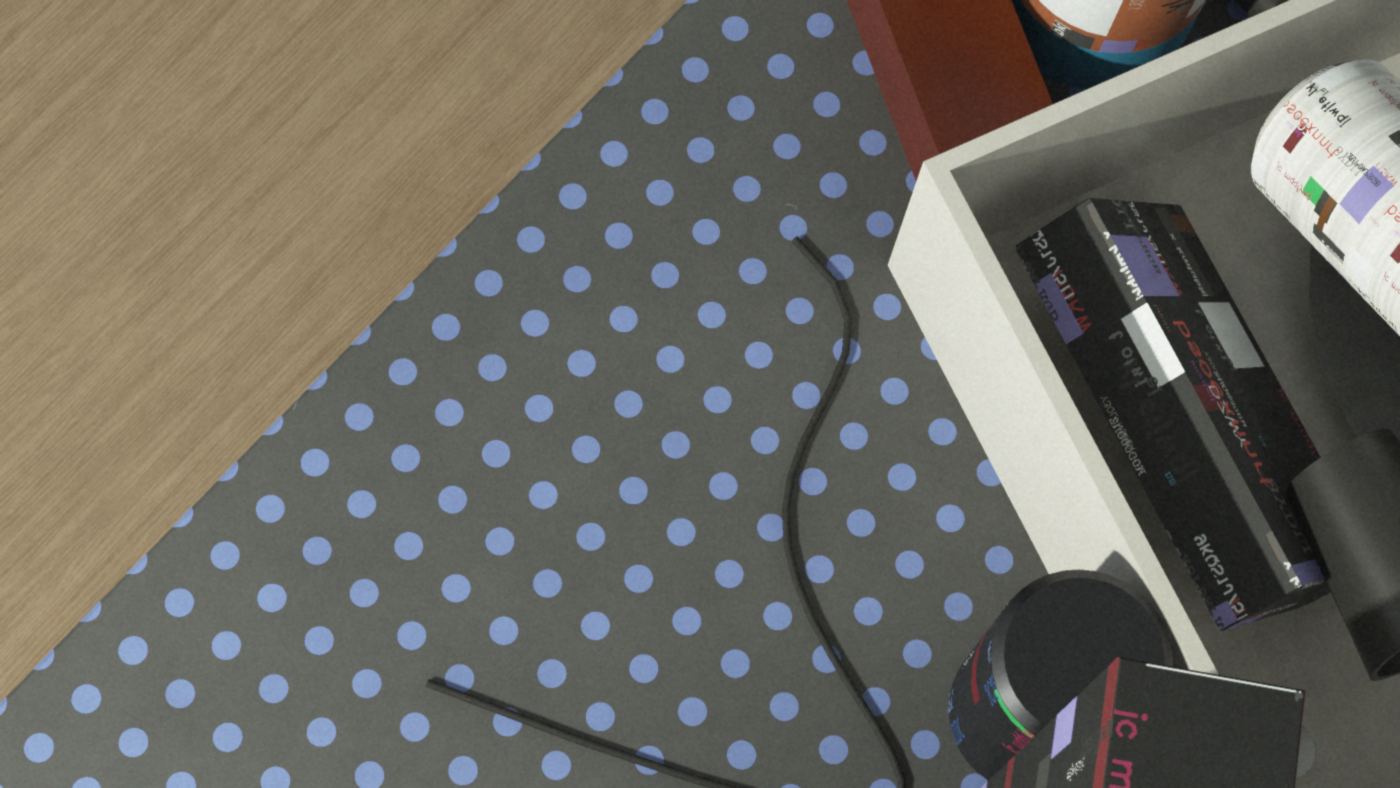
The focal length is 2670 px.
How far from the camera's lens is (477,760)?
1.058 metres

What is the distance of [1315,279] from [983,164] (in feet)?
0.571

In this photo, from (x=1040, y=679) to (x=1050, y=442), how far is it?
10.1 cm

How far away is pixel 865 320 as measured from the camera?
1.117 meters

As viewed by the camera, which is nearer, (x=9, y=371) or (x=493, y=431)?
(x=493, y=431)

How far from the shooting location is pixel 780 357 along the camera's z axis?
3.643 feet

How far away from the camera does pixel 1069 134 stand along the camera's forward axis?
103.8 cm

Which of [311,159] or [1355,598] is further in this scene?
[311,159]

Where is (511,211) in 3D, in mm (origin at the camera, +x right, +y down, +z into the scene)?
(-79, -77, 1123)

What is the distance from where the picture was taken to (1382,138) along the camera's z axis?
991mm

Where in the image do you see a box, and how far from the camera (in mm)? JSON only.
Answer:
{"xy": [1184, 398], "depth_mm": 1012}

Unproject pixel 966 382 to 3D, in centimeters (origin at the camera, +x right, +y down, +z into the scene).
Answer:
(10.8, -0.5, 108.5)

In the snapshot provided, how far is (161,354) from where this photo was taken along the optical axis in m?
2.031

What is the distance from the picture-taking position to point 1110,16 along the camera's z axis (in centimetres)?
107.9

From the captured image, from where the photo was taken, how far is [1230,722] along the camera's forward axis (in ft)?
2.515

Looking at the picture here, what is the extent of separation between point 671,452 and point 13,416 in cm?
104.6

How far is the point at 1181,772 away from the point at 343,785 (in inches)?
15.94

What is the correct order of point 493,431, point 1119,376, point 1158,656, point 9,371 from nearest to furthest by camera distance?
point 1158,656, point 1119,376, point 493,431, point 9,371
